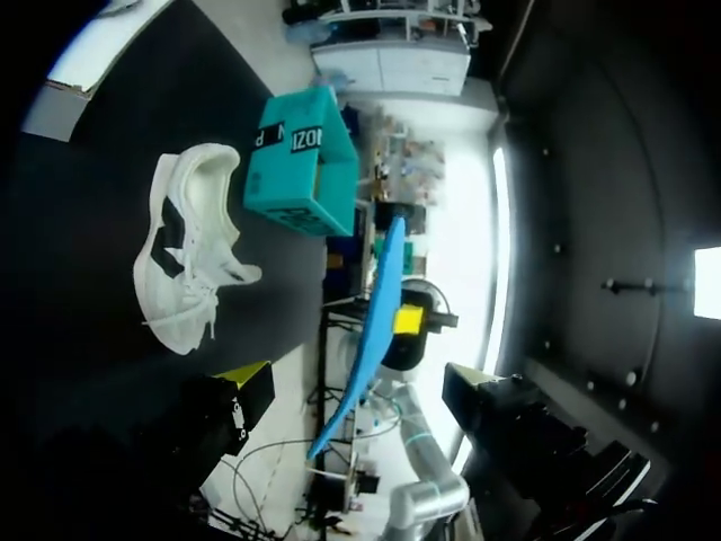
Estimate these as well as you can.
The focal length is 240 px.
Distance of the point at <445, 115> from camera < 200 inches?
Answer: Yes.
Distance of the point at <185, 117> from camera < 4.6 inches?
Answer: No.
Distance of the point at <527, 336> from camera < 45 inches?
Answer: No.
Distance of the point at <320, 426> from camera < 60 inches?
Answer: No.
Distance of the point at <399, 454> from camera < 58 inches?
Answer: No.
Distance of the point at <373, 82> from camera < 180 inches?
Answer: Yes.
